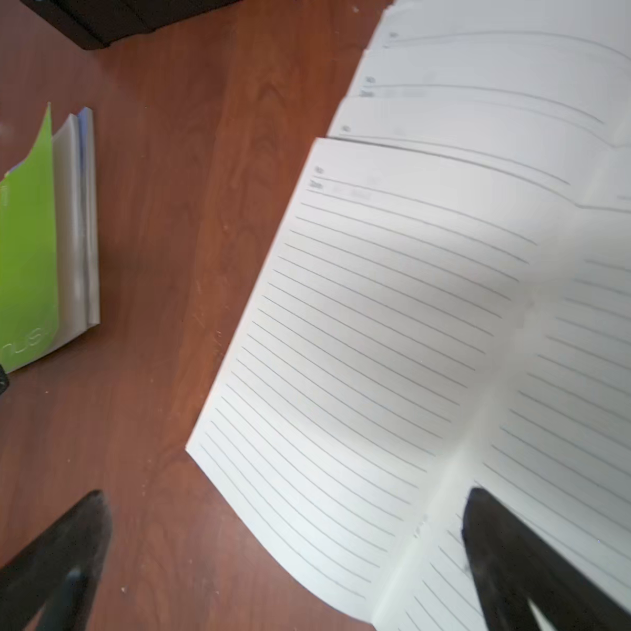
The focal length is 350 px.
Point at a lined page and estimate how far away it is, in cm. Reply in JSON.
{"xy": [387, 305], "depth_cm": 17.8}
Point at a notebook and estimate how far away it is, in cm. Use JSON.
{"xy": [44, 287], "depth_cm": 31.8}
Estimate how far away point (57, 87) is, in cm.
37.9
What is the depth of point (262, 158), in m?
0.238
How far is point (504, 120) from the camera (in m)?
0.166
